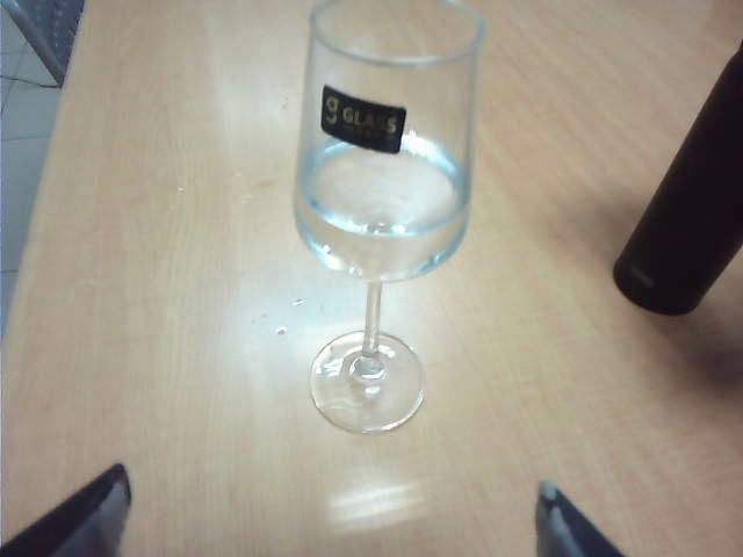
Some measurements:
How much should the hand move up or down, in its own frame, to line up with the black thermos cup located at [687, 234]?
For the arm to point straight at the black thermos cup located at [687, 234], its up/down shift in the gripper's frame is 63mm down.
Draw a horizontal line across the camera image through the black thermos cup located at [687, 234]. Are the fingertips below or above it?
In the camera image, the fingertips are below the black thermos cup located at [687, 234].
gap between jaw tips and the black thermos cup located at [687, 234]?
The gap between the jaw tips and the black thermos cup located at [687, 234] is about 335mm.
